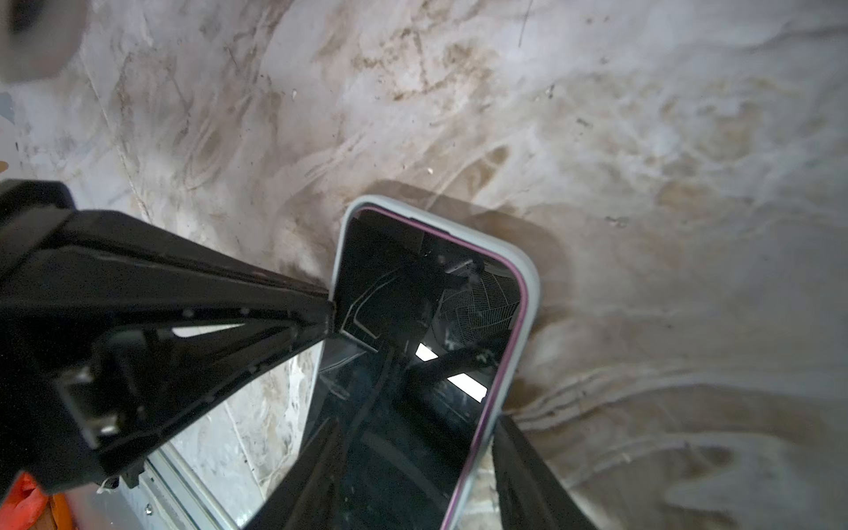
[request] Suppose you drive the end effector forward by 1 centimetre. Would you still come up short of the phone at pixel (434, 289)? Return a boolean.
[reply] True
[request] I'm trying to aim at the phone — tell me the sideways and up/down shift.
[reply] Right 0.6 centimetres, up 3.7 centimetres
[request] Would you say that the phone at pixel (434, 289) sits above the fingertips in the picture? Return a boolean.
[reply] True
